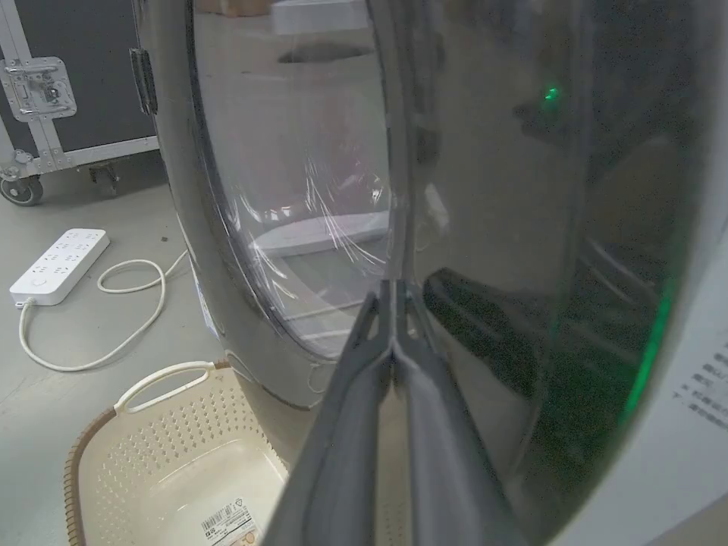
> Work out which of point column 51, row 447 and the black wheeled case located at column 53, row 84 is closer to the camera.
point column 51, row 447
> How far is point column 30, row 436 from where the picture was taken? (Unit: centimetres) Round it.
55 cm
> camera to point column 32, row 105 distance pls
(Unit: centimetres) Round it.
83 cm
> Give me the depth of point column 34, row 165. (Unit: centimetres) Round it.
90 cm
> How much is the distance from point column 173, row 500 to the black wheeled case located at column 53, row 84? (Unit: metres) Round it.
0.92 m
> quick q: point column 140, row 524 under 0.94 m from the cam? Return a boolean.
true
